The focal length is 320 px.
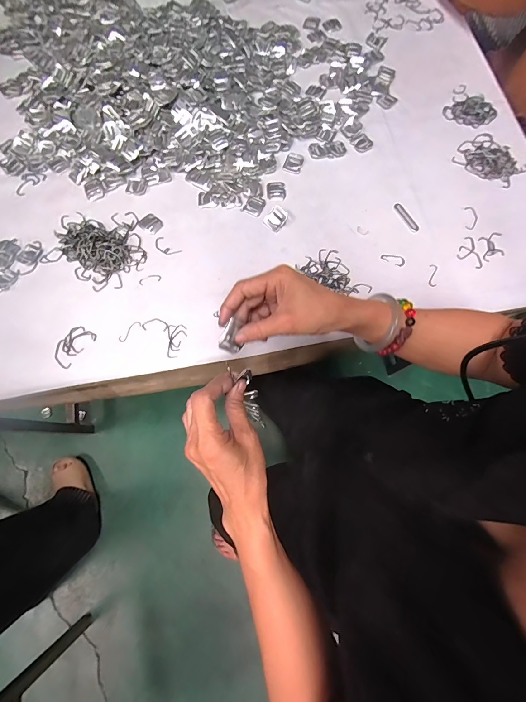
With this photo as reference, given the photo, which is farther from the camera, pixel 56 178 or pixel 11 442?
pixel 11 442

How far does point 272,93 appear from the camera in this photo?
0.58 meters

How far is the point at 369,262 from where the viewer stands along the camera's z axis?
497mm

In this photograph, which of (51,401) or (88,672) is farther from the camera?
(88,672)

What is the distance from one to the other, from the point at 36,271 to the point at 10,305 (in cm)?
6.4

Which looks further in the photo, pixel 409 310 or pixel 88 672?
pixel 88 672

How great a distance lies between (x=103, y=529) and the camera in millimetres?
1079

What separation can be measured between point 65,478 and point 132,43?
120.3 centimetres

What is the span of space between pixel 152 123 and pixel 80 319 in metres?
0.36

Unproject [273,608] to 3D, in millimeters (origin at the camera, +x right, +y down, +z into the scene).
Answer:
(9, 219, 270)

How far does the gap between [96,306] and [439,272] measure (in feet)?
1.74

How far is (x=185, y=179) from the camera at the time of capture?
0.54m

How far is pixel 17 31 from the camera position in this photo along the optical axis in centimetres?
64.1

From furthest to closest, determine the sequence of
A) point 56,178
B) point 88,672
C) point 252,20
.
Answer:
point 88,672 > point 252,20 > point 56,178

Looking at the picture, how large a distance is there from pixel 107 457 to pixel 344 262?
1139mm

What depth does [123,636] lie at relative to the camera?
1.02 m

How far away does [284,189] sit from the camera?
20.99 inches

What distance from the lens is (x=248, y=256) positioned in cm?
50.6

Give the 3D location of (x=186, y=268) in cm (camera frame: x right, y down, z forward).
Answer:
(-12.0, -13.0, 49.9)

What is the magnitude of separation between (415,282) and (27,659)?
59.33 inches

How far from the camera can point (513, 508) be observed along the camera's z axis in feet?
0.64

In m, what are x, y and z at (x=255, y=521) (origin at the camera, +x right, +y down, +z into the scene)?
(-0.007, 0.149, 0.276)

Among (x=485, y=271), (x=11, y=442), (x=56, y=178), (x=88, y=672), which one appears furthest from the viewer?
(x=11, y=442)
